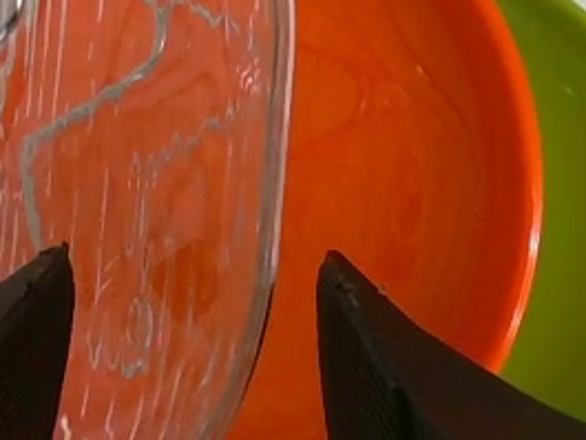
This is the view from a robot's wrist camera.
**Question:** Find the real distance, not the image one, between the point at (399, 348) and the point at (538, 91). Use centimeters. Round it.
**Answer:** Just about 14 cm.

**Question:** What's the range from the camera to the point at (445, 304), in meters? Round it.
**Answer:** Its depth is about 0.17 m.

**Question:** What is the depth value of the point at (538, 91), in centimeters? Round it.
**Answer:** 22 cm, roughly.

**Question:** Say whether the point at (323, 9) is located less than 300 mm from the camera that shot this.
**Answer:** Yes.

